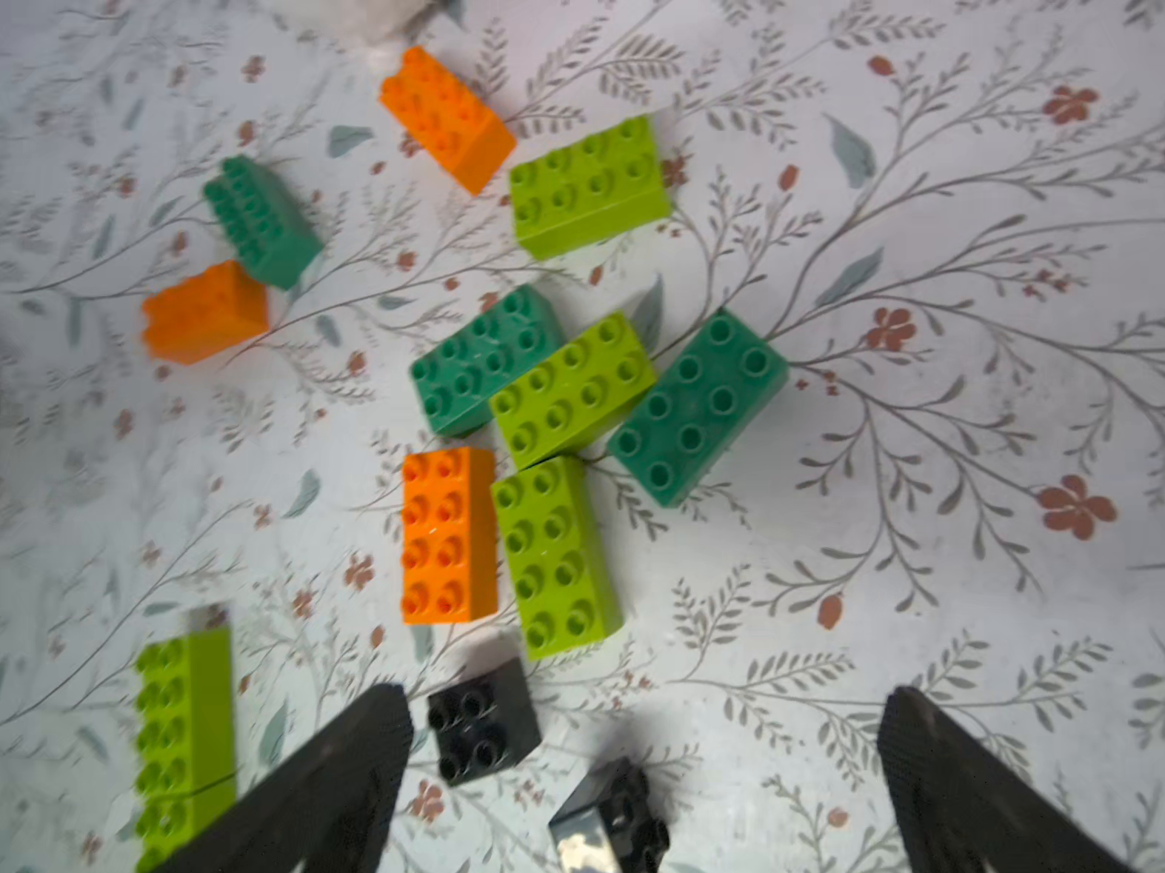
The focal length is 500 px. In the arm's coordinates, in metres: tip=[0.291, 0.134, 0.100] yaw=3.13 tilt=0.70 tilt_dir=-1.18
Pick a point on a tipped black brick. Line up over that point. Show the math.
Tipped black brick: pixel (616, 815)
Where the gripper would land: (726, 628)
Error right in the picture ~ -0.032 m
Error up in the picture ~ -0.051 m
Picture right, in the arm's axes = (cos(yaw), sin(yaw)) = (cos(3.13), sin(3.13)) = (-1.000, 0.012)
Picture up, in the arm's axes = (-sin(yaw), cos(yaw)) = (-0.012, -1.000)
Move = error right * picture right + error up * picture up = -0.032 * (-1.000, 0.012) + (-0.051) * (-0.012, -1.000) = (0.033, 0.051) m
Goal = tip + move = (0.291, 0.134) + (0.033, 0.051) = (0.324, 0.185) m
Length of the move = sqrt(0.033**2 + 0.051**2) = 0.061 m
Lined up already (within 0.02 m)? 0.061 >= 0.02, so no
